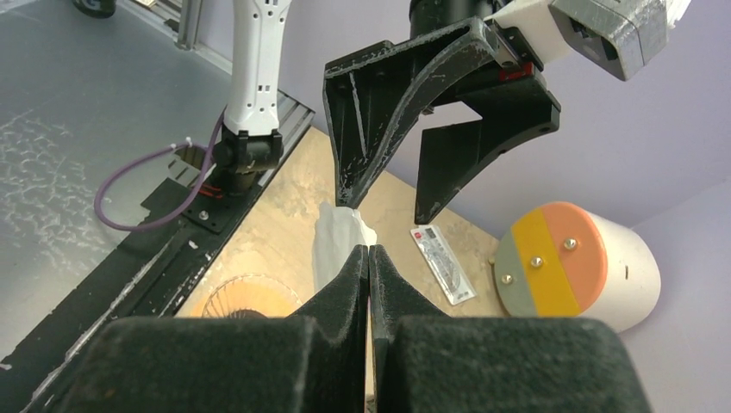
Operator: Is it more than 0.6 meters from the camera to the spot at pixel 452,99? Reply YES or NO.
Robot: NO
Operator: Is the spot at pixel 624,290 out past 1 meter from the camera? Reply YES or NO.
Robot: NO
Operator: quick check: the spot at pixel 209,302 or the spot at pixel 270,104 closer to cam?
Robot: spot at pixel 209,302
